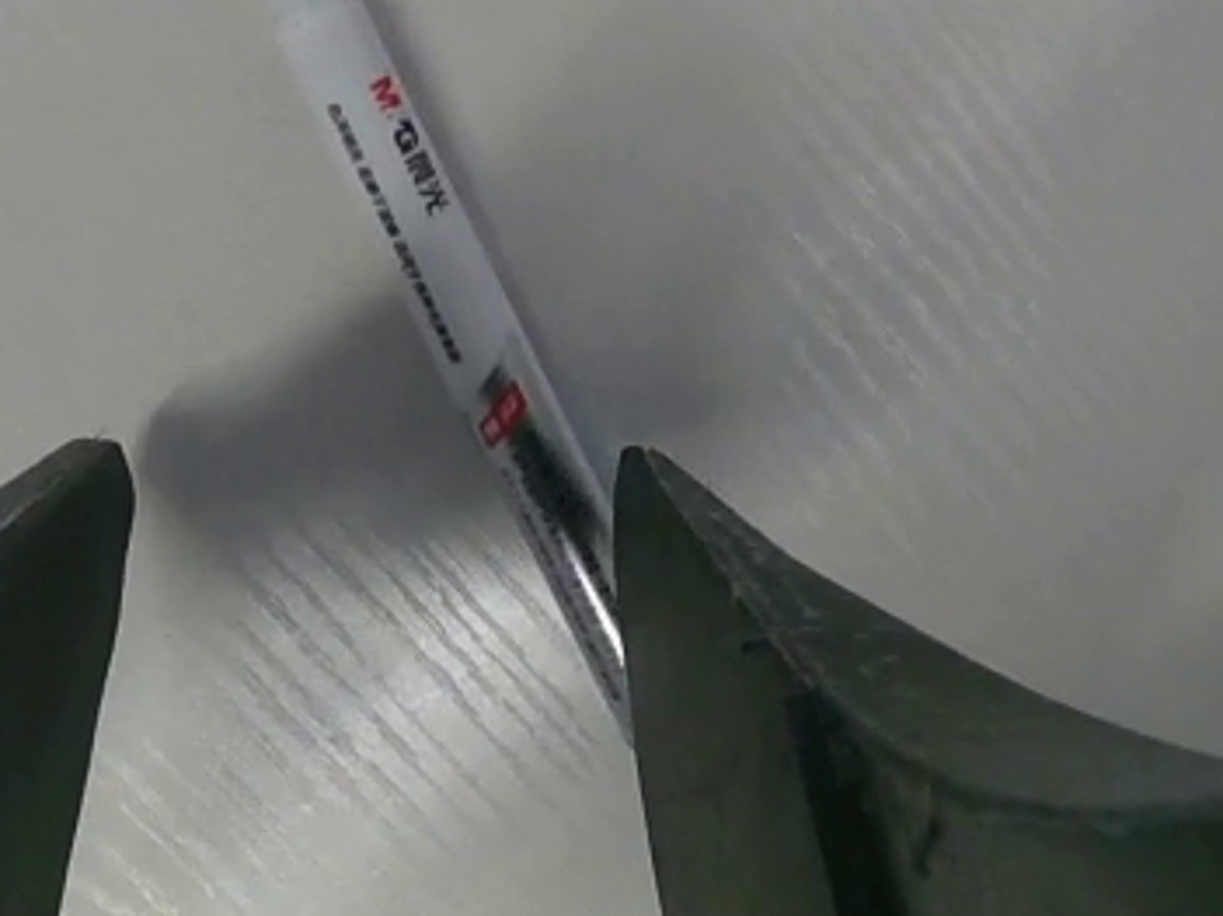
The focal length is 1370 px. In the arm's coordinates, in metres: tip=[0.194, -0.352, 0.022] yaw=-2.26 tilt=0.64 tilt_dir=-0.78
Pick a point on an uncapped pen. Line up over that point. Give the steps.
Uncapped pen: at (398, 179)
Where the gripper would land: (431, 452)
Offset right in the picture ≈ -0.004 m
Offset up in the picture ≈ 0.033 m
Picture right, in the arm's axes = (cos(yaw), sin(yaw)) = (cos(-2.26), sin(-2.26)) = (-0.636, -0.772)
Picture up, in the arm's axes = (-sin(yaw), cos(yaw)) = (0.772, -0.636)
Move = offset right × picture right + offset up × picture up = -0.004 × (-0.636, -0.772) + 0.033 × (0.772, -0.636) = (0.028, -0.018) m
Target = tip + move = (0.194, -0.352) + (0.028, -0.018) = (0.222, -0.370) m
Distance to move = √(0.028² + (-0.018)²) = 0.033 m
Lined up already (within 0.02 m)? 0.033 ≥ 0.02, so no
